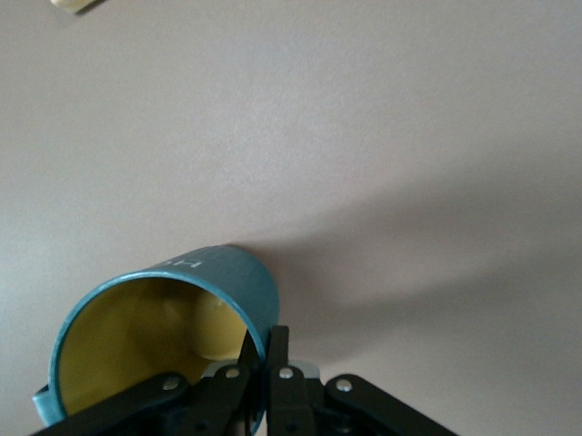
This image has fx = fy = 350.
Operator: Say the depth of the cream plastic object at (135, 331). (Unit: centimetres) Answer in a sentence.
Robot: The camera is separated from the cream plastic object at (135, 331) by 17.6 centimetres.
